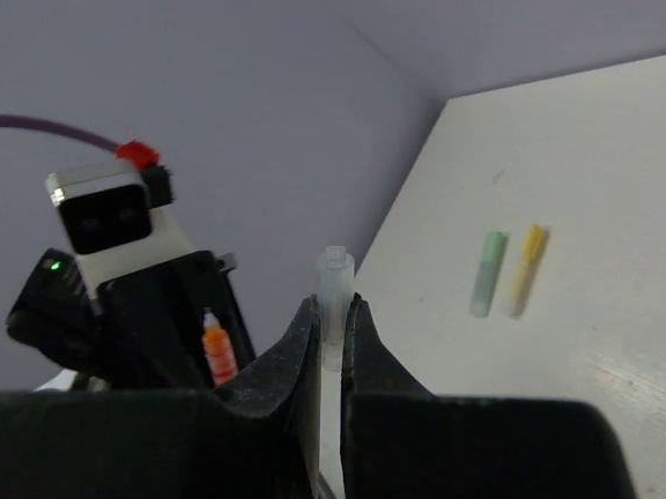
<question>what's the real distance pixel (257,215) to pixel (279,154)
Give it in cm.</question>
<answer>About 12.0 cm.</answer>
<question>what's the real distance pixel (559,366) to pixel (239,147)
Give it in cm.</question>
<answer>About 61.5 cm.</answer>
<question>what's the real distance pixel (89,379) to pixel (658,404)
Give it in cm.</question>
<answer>About 45.1 cm.</answer>
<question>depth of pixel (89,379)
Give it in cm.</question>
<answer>About 32.7 cm.</answer>
